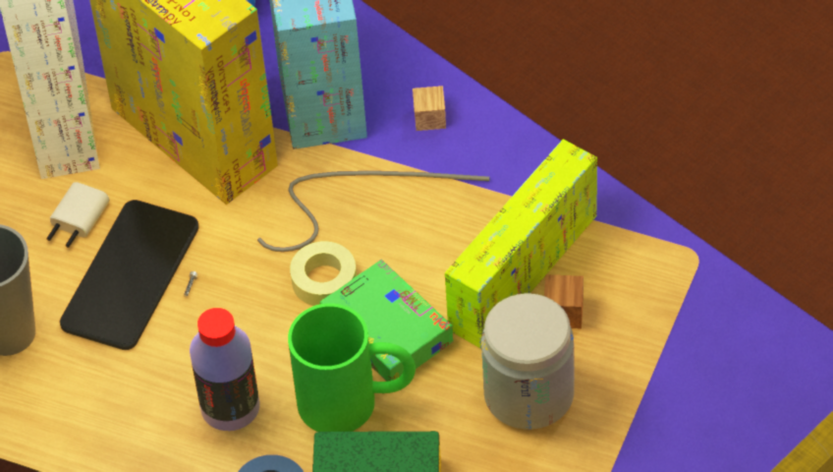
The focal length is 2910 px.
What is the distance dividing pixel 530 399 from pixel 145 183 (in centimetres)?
44.1

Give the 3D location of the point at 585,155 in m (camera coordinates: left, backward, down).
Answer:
(-0.145, -2.496, -0.069)

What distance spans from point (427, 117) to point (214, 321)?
0.355m

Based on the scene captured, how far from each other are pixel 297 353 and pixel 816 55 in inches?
51.57

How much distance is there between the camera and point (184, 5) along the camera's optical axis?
244.8 centimetres

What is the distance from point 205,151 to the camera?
8.358 feet

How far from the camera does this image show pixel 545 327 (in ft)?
7.775

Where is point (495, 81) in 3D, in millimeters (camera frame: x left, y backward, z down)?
(-96, -3541, -188)

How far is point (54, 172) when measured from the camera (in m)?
2.610

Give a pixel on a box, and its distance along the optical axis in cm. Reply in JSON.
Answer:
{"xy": [394, 317], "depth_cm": 247.3}

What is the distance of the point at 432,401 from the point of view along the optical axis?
2451mm

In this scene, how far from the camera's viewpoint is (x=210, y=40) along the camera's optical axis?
242.2 centimetres

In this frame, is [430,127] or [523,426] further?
[430,127]

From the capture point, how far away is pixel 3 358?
2498 mm

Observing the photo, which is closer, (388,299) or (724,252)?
(388,299)

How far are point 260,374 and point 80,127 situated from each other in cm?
28.5

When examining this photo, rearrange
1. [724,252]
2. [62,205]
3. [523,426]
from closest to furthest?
[523,426], [62,205], [724,252]

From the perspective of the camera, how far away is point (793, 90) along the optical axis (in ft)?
11.516
